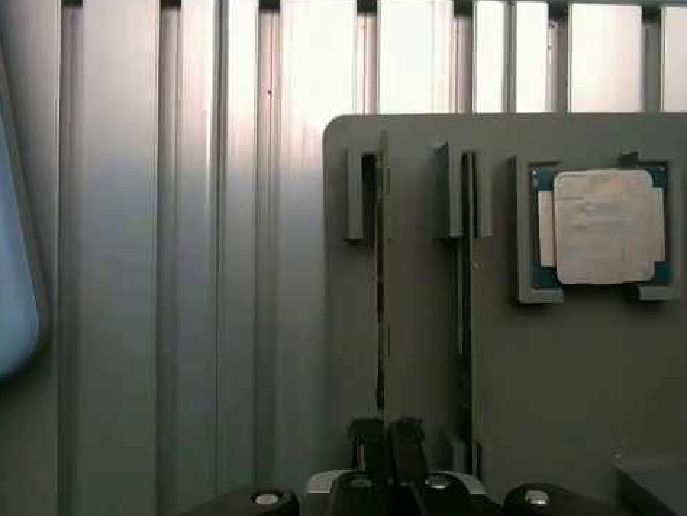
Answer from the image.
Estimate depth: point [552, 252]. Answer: 21.3 centimetres.
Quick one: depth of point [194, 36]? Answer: 23.1 centimetres.
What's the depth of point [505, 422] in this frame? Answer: 22.7 centimetres.
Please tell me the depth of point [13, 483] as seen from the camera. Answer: 23.2 centimetres.
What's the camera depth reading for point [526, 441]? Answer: 22.7 centimetres.
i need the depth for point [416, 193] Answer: 22.4 centimetres.
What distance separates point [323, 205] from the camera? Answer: 22.7 centimetres.
